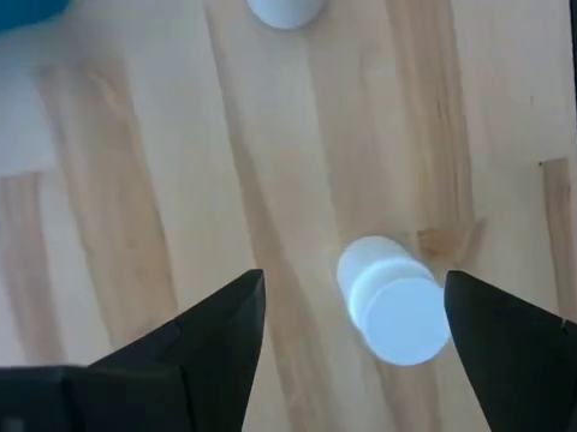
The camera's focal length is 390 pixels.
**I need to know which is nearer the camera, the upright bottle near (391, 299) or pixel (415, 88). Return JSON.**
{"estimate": "upright bottle near (391, 299)"}

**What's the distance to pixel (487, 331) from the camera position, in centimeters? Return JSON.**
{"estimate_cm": 8.0}

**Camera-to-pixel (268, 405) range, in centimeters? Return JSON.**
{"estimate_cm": 23.7}

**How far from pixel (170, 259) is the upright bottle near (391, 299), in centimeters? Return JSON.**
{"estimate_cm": 12.7}

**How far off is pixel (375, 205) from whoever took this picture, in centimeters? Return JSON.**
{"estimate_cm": 22.2}

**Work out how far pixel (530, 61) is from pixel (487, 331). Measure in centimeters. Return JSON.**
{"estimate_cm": 20.0}

